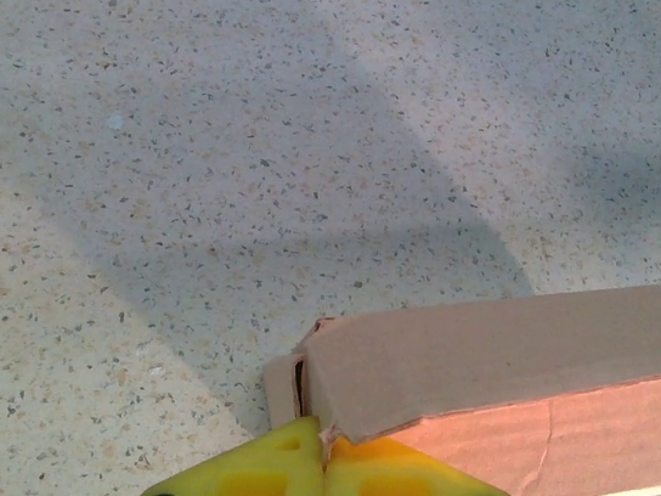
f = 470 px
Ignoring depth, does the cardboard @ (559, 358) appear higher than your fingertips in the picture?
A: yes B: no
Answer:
A: yes
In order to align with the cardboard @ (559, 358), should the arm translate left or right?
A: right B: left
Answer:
A: right
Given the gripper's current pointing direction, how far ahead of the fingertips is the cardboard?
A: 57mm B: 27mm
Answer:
B: 27mm
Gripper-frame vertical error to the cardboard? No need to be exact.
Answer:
up 3mm
